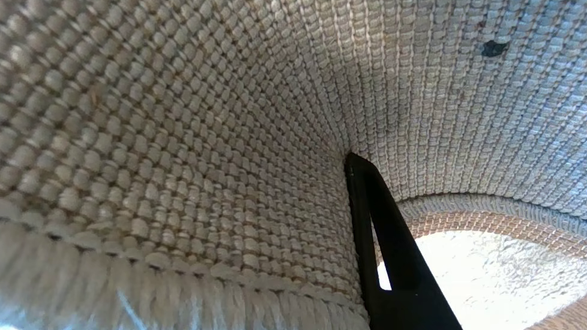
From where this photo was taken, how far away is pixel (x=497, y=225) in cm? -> About 17cm
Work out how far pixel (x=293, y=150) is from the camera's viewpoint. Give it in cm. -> About 11cm
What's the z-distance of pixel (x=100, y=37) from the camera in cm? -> About 7cm
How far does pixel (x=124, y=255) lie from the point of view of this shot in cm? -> About 7cm
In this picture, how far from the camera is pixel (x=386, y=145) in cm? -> About 14cm
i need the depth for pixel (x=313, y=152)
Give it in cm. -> About 12cm
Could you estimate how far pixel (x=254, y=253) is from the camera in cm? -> About 9cm
